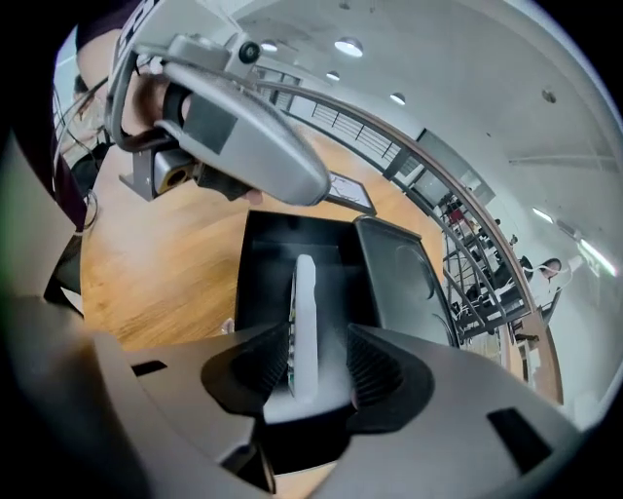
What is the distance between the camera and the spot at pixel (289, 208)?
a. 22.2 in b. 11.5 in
b. 11.5 in
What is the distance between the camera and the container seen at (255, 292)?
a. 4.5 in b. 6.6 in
b. 6.6 in
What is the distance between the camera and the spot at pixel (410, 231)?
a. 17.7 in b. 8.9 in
b. 8.9 in
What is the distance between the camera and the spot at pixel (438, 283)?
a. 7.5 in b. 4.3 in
a. 7.5 in
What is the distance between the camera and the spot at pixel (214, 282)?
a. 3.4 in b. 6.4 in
b. 6.4 in
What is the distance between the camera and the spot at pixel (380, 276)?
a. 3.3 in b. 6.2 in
b. 6.2 in
